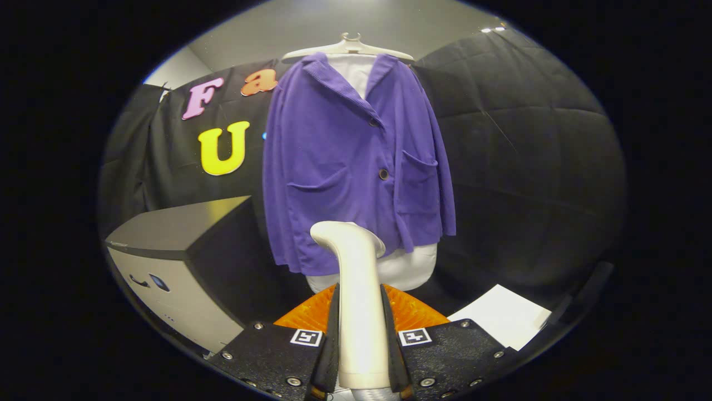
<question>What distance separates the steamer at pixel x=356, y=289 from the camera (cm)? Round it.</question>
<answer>11 centimetres or so.</answer>
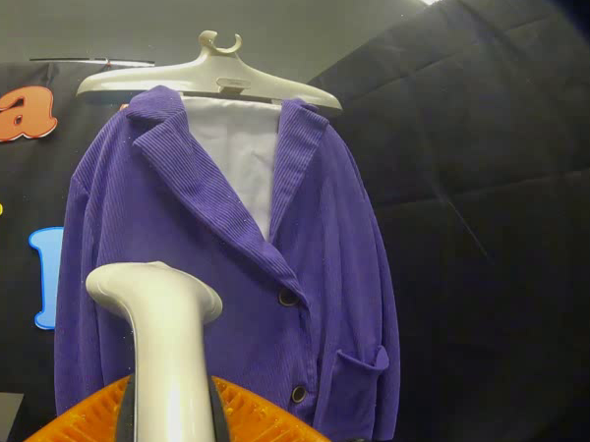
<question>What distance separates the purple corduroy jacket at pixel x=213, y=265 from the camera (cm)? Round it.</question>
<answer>32 centimetres or so.</answer>
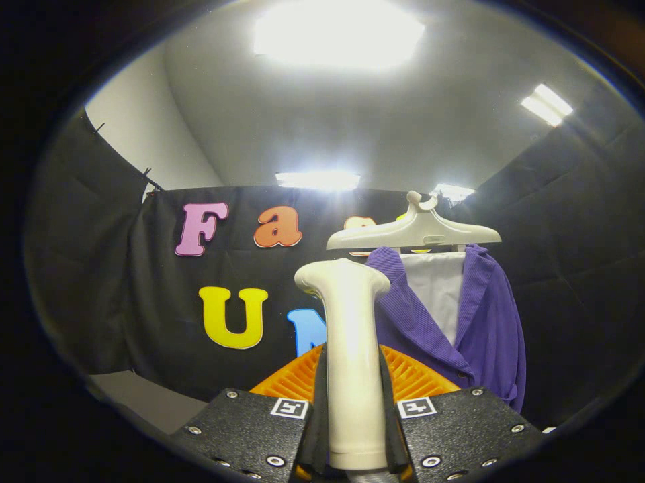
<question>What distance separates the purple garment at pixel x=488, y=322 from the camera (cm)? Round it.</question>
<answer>29 centimetres or so.</answer>
